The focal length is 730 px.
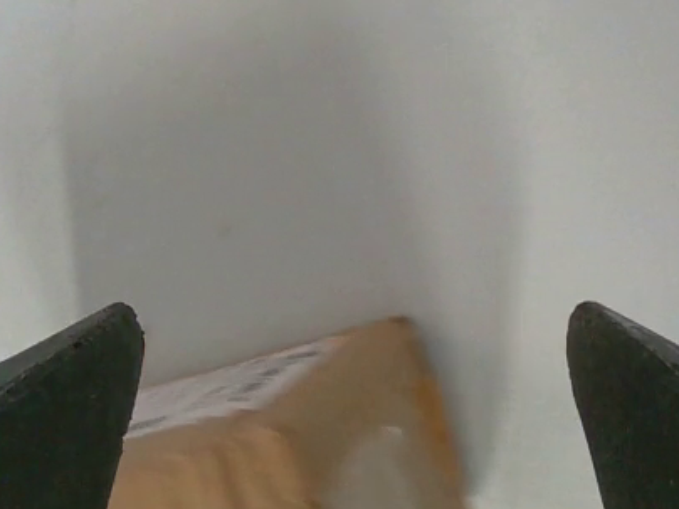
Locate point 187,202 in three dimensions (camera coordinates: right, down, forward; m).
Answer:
(-0.065, -0.023, 0.314)

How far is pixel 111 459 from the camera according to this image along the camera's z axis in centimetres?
13.5

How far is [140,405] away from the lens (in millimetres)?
298

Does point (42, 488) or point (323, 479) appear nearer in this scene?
point (42, 488)

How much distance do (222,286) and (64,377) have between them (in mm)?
205

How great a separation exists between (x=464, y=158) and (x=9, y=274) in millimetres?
229

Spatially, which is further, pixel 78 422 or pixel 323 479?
pixel 323 479

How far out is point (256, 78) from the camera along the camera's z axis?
290mm

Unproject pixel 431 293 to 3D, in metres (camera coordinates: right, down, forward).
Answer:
(0.036, 0.015, 0.288)

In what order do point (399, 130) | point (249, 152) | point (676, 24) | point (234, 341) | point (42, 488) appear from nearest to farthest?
point (42, 488), point (676, 24), point (399, 130), point (249, 152), point (234, 341)

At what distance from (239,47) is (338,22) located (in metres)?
0.043

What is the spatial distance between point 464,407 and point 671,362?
0.195 metres

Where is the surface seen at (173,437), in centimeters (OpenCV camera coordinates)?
(-4.7, 5.2, 20.8)

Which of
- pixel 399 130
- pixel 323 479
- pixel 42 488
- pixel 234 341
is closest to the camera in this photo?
pixel 42 488

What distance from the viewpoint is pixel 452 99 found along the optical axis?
10.51 inches

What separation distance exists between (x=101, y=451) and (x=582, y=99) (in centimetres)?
19.9

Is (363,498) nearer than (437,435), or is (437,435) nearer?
(363,498)

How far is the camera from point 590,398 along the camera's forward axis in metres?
0.136

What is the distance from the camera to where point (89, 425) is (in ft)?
0.405

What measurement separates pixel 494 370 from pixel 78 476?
0.650 ft

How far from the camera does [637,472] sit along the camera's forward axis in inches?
4.42

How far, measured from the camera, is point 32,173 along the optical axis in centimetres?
33.6

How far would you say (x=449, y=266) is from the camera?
283 mm
